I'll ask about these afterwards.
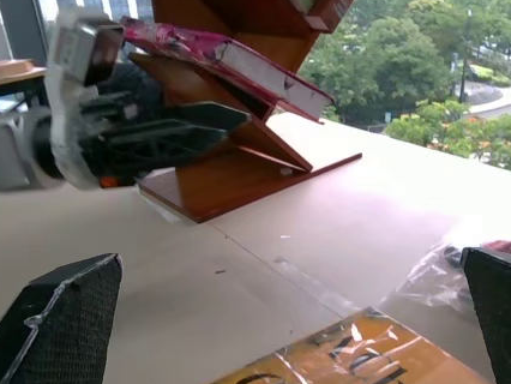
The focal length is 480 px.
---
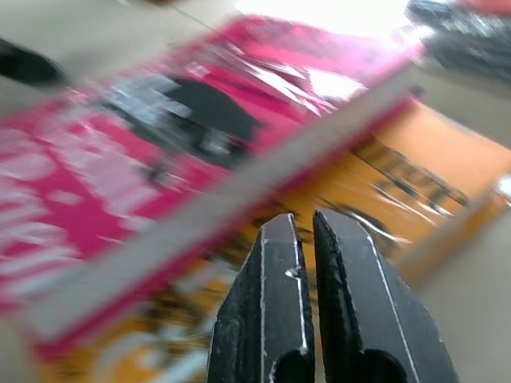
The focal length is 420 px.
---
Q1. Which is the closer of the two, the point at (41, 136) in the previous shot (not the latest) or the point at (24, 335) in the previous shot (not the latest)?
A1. point at (24, 335) in the previous shot (not the latest)

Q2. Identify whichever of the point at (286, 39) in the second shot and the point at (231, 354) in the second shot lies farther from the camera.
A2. point at (286, 39) in the second shot

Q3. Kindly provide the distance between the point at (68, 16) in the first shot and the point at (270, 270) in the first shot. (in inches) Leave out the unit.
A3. 10.1

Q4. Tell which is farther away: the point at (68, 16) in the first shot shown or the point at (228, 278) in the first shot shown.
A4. point at (228, 278) in the first shot shown

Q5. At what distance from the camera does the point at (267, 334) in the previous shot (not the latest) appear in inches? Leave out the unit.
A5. 13.2

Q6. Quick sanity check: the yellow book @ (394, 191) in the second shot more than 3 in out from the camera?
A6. yes

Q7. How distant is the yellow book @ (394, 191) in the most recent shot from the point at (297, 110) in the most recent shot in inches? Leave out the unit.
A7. 2.1

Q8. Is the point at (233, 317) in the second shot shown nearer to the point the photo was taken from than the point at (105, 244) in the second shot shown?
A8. yes

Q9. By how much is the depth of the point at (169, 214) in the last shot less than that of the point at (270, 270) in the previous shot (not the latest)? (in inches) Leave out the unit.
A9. 10.7

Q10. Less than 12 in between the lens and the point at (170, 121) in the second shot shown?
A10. yes

